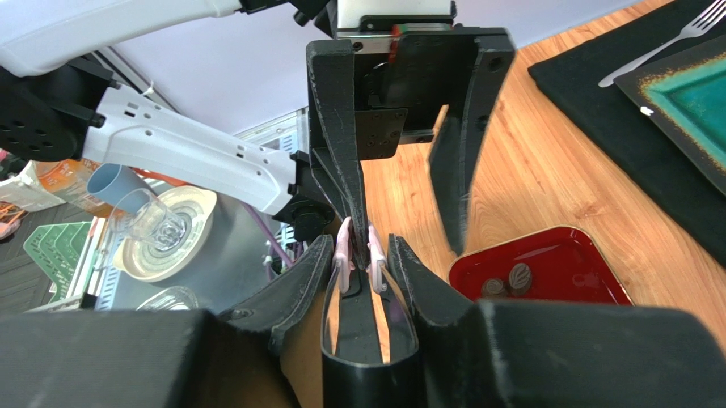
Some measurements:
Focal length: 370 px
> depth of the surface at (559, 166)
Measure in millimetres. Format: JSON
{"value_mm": 481}
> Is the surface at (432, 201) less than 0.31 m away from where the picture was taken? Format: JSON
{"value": false}
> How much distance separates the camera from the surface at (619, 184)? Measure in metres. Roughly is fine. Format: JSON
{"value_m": 0.44}
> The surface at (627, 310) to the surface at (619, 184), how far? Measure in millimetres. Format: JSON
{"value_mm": 503}
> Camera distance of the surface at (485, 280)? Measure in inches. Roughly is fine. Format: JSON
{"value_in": 17}
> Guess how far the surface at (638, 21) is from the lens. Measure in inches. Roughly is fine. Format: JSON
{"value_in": 22}
